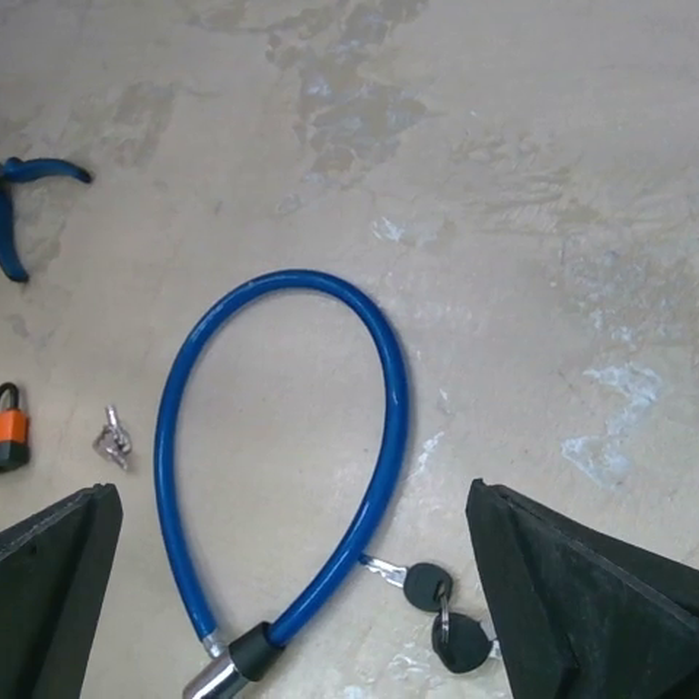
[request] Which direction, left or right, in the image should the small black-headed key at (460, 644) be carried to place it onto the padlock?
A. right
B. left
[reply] B
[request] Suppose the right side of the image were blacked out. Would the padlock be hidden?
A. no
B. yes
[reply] A
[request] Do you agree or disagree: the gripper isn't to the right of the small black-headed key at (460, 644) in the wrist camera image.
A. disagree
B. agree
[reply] B
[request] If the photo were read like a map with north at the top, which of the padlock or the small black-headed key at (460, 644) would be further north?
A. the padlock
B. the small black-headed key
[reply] A
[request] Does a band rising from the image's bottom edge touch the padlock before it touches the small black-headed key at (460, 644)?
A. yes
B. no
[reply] B
